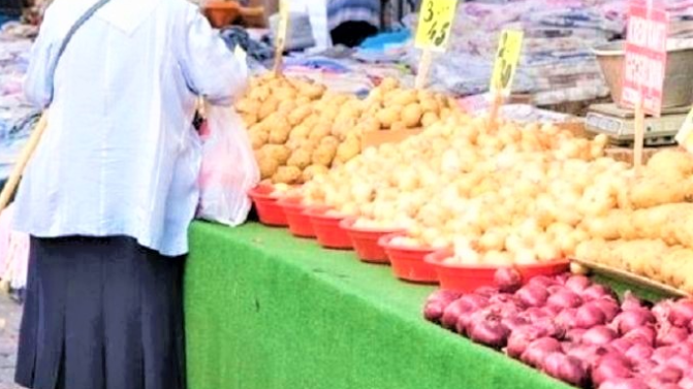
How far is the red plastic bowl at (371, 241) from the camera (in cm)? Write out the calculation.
Edge pixels: (344, 220), (397, 232)
Actual size ≈ 15.2 cm
Size in the image = √((397 − 344)² + (232 − 220)²) = 54 px
Focal length ≈ 2110 px
Depth = focal length × actual size / size in the image = 2110 × 15.2 / 54 = 593.9 cm
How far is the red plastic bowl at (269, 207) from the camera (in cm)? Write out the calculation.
Edge pixels: (260, 182), (279, 227)
Actual size ≈ 15.7 cm
Size in the image = √((279 − 260)² + (227 − 182)²) = 49 px
Depth = focal length × actual size / size in the image = 2110 × 15.7 / 49 = 676.1 cm
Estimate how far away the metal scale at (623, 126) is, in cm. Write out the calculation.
Edge pixels: (584, 121), (680, 127)
Actual size ≈ 31.5 cm
Size in the image = √((680 − 584)² + (127 − 121)²) = 96 px
Depth = focal length × actual size / size in the image = 2110 × 31.5 / 96 = 692.3 cm
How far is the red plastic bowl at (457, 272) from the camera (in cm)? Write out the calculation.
Edge pixels: (425, 259), (493, 281)
Actual size ≈ 18.0 cm
Size in the image = √((493 − 425)² + (281 − 259)²) = 71 px
Depth = focal length × actual size / size in the image = 2110 × 18.0 / 71 = 534.9 cm
